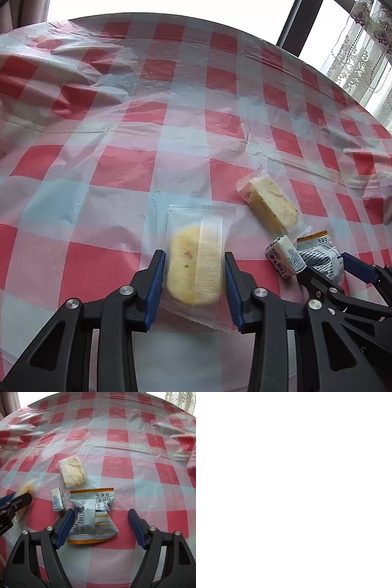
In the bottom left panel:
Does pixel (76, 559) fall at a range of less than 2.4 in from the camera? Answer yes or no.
no
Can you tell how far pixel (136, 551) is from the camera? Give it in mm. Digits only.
94
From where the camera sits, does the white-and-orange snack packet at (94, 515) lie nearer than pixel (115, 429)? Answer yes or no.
yes
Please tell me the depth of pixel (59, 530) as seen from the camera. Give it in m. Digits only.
0.072
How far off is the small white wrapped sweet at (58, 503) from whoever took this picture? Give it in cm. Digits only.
11.0
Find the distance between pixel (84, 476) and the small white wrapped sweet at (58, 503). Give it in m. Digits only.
0.055
